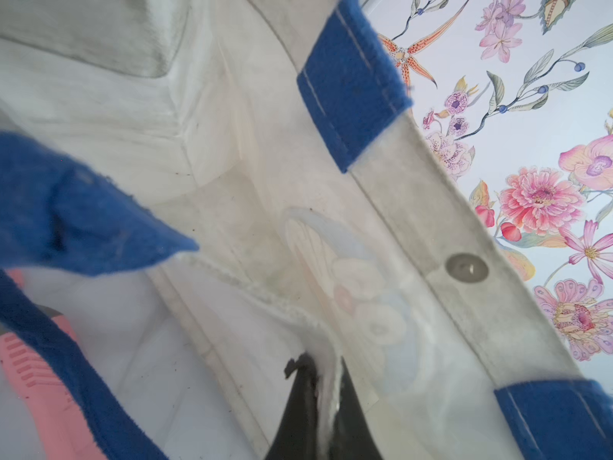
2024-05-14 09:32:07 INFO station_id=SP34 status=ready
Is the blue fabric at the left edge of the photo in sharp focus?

No, the blue fabric at the left edge looks blurry.

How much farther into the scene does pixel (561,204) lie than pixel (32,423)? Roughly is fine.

24 cm

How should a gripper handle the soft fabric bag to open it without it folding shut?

Pinch one edge of the opening firmly and pull it gently away from the opposite side.

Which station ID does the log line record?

SP34

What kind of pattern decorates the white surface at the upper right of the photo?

It has a botanical pattern of colourful flowers, leaves and branches.

